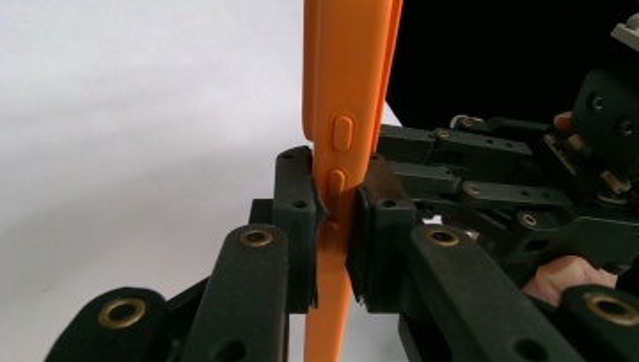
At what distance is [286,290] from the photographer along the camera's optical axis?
0.204 feet

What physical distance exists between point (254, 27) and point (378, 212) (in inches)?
13.56

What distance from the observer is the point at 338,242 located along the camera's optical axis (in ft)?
0.330

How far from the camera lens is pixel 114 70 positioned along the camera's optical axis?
0.768ft

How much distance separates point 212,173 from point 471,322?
0.224m

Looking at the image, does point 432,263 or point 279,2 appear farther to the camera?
point 279,2

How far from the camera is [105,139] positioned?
0.209m

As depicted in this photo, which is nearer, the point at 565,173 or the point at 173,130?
the point at 565,173

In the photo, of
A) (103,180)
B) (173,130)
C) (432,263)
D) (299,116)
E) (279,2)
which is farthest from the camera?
(279,2)

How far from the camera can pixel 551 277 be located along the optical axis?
0.161 m

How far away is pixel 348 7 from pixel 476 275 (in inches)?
2.09

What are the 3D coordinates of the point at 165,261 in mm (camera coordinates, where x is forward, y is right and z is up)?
(204, -83, -44)

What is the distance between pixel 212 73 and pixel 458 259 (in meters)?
0.275

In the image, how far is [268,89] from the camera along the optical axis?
13.75 inches

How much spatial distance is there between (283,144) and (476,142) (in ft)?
0.579

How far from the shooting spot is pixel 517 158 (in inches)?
7.53

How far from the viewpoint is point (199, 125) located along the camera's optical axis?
0.267m

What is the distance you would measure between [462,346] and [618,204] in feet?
0.503

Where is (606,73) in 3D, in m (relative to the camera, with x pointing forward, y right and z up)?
(0.168, 0.122, 0.046)

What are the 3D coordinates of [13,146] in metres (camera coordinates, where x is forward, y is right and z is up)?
(0.173, -0.144, 0.016)

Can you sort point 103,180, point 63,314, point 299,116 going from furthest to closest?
point 299,116, point 103,180, point 63,314

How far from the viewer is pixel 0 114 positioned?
0.574 feet

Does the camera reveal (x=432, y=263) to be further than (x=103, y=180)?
No
